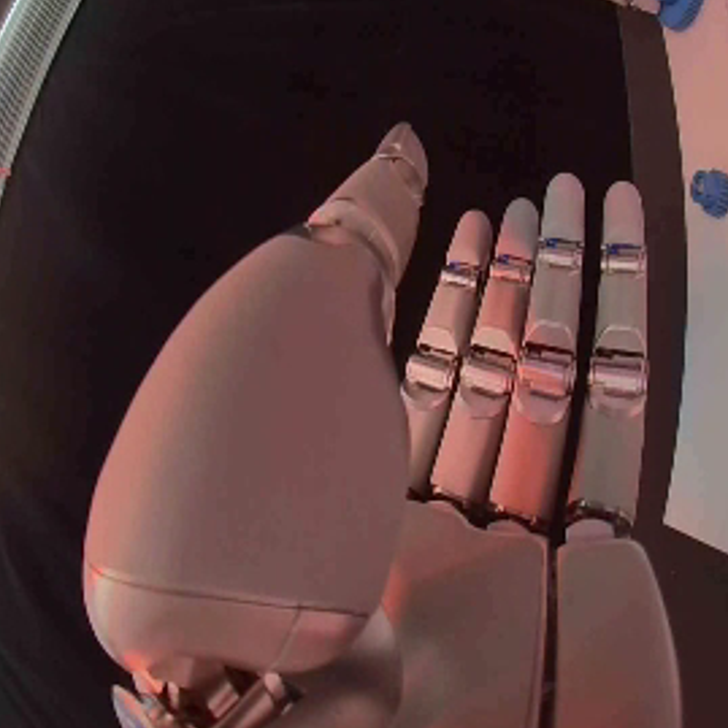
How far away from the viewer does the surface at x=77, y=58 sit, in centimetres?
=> 78.9 cm
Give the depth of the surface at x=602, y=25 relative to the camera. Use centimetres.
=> 58.4 cm
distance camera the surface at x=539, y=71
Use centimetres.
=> 63.0 cm
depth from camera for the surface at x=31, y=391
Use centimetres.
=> 74.6 cm
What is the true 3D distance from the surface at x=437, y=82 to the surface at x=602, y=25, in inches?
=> 16.5 in
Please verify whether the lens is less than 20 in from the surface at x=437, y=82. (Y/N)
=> N
